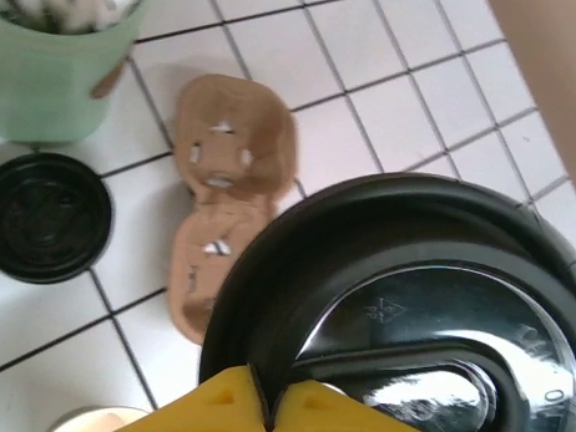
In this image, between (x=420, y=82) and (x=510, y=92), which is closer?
(x=420, y=82)

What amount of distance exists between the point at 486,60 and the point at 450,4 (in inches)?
3.30

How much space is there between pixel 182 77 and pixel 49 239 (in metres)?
0.18

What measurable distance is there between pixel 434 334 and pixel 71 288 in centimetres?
31.4

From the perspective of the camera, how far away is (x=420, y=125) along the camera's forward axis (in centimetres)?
55.6

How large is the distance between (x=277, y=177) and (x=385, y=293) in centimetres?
31.7

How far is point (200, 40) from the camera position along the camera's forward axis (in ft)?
1.46

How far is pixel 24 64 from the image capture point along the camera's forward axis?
0.835 ft

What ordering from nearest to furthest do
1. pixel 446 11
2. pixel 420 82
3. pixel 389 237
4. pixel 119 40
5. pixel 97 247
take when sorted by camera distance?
pixel 389 237, pixel 119 40, pixel 97 247, pixel 420 82, pixel 446 11

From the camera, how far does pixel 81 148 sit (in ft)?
1.23

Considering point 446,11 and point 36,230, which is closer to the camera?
point 36,230

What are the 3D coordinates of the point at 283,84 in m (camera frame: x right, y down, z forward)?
(-0.005, -0.128, 0.479)

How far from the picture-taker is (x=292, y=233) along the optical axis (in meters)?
0.10

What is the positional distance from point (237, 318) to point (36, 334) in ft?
0.96

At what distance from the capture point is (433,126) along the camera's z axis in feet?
1.85

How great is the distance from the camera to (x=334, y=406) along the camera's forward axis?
0.08m

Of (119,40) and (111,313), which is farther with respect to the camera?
(111,313)

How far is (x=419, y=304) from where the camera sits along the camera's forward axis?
0.10m

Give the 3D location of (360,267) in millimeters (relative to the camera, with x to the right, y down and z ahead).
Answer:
(13, 9, 89)

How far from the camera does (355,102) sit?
0.52 m

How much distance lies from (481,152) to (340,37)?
21.8cm

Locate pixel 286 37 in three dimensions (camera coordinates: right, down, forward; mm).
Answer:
(-2, -177, 492)

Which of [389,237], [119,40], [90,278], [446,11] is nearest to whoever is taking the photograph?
[389,237]
